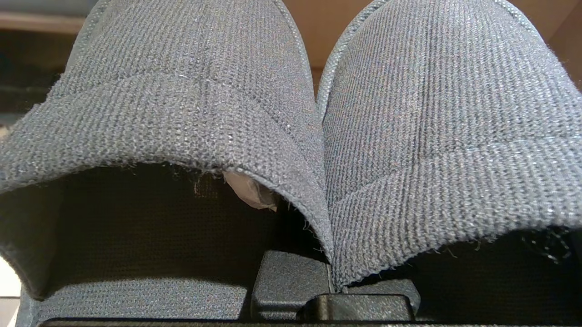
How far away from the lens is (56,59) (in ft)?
3.209

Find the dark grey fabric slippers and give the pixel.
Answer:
(182, 90)

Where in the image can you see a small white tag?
[249, 190]
